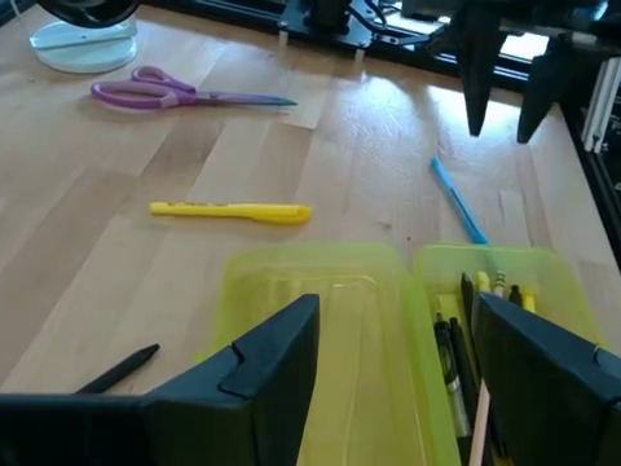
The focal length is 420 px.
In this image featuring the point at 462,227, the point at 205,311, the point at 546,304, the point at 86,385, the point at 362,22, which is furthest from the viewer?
the point at 362,22

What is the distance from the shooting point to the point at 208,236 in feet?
1.190

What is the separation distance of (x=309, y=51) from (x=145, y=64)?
215 mm

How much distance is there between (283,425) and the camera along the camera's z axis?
0.075 metres

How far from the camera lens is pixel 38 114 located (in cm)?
43.3

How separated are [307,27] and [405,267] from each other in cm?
38.8

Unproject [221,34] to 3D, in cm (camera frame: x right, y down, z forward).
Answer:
(-11.9, -27.1, 58.3)

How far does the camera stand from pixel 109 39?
1.666ft

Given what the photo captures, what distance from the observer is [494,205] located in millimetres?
432

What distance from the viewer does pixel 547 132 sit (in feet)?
1.774

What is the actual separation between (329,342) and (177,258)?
5.47 inches

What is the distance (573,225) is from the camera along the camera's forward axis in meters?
0.427

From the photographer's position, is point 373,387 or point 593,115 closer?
point 373,387

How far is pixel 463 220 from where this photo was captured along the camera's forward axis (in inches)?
16.21

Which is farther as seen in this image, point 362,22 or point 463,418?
point 362,22

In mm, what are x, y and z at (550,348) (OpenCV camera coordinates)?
(41, 20, 68)

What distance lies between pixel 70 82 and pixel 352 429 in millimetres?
455

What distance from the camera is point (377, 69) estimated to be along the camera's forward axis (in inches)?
22.94

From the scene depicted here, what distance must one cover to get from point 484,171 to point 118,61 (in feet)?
1.435

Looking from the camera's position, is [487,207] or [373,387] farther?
[487,207]

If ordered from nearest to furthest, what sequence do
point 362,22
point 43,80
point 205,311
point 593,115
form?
point 205,311 < point 43,80 < point 593,115 < point 362,22

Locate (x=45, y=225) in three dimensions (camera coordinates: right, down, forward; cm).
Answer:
(-21.0, -0.6, 35.0)

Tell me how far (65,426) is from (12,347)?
0.307 m
